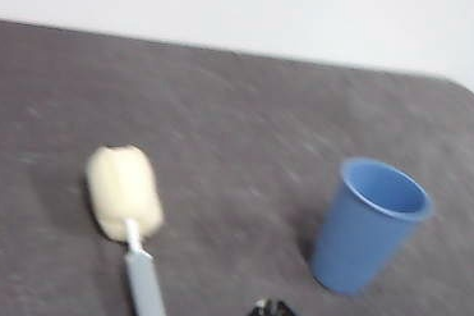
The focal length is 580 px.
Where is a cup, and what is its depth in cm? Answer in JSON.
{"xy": [359, 219], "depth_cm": 48.0}
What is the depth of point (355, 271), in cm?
50.9
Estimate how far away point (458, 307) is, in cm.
57.4
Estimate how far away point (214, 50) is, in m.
0.888
